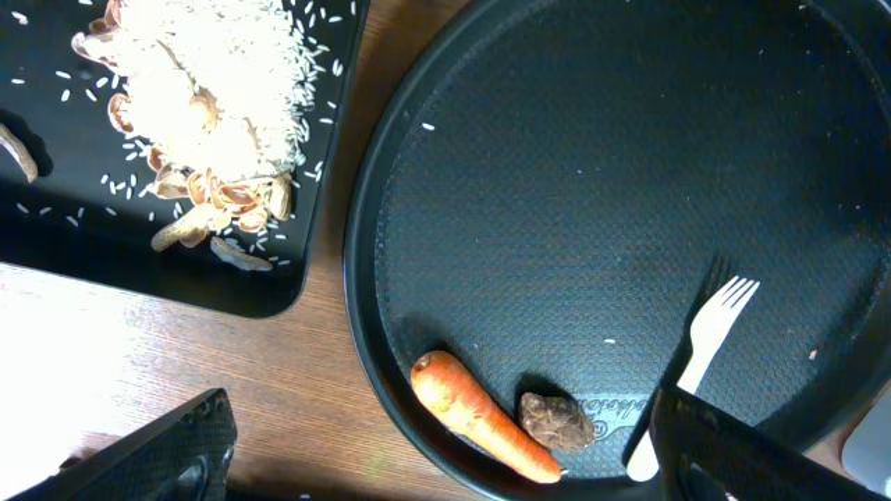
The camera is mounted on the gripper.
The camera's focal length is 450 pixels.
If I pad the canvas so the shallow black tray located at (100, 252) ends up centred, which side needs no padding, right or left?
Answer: right
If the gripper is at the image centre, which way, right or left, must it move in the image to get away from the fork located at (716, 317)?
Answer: left
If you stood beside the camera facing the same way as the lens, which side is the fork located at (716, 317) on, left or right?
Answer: right
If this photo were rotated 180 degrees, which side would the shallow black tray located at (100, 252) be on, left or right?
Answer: right
